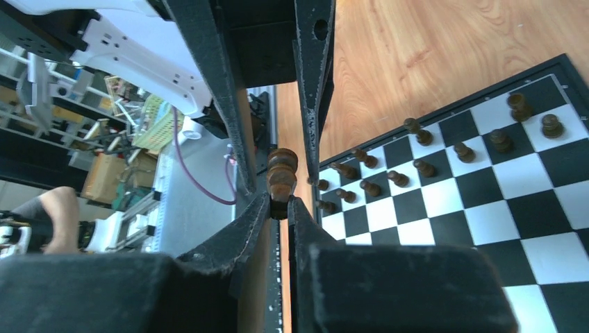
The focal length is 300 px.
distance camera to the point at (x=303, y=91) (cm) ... 15.1
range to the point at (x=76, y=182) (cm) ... 366.7
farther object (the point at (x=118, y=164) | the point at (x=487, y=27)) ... point at (x=118, y=164)
